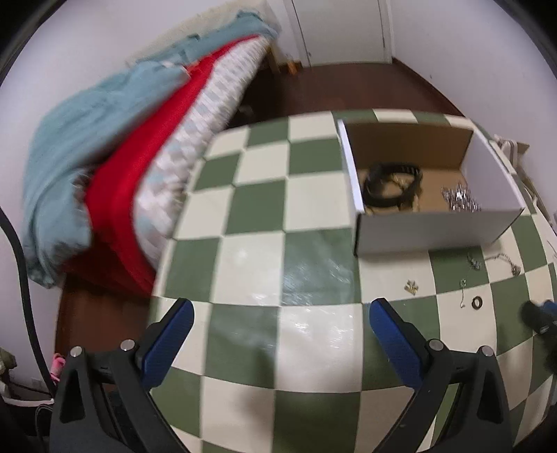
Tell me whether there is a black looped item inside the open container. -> Yes, there is a black looped item inside it.
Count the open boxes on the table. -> There is one open box on the table.
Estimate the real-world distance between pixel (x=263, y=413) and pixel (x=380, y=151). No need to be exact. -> Looks like 0.30 m.
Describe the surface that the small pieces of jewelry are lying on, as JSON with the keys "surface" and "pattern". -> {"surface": "table", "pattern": "green and white checks"}
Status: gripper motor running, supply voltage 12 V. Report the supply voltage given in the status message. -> 12 V
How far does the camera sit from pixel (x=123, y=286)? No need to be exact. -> 0.50 m from the camera.
